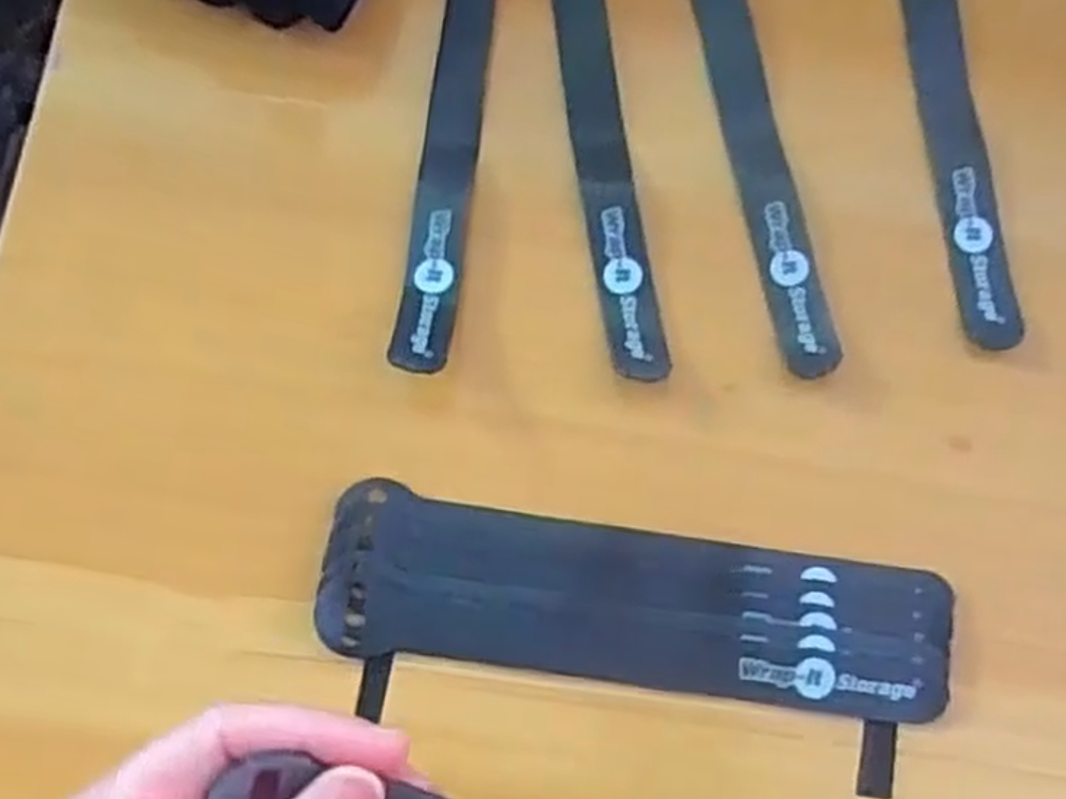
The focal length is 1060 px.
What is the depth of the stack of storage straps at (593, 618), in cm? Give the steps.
Opposite edges: (320, 564), (953, 639)
True span ≈ 20.6 cm
Span in the image = sqrt((953 - 320)^2 + (639 - 564)^2) = 637 px
Distance = focal length * true span / span in the image = 1060 * 20.6 / 637 = 34.3 cm
